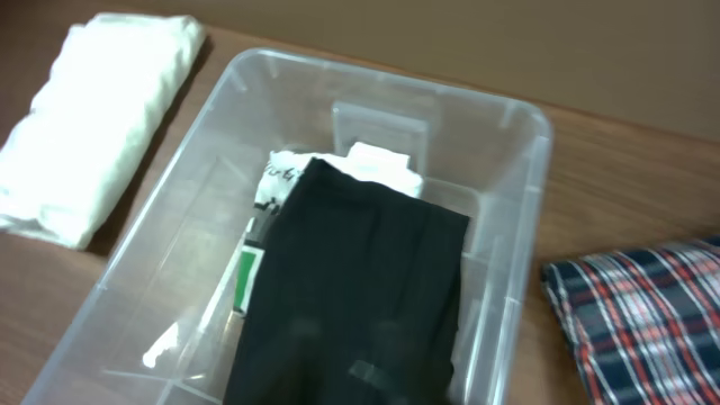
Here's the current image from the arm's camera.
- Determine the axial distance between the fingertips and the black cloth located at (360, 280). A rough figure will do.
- Approximately 6 in
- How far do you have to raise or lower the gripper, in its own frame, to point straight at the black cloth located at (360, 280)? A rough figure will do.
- Down by 4 in
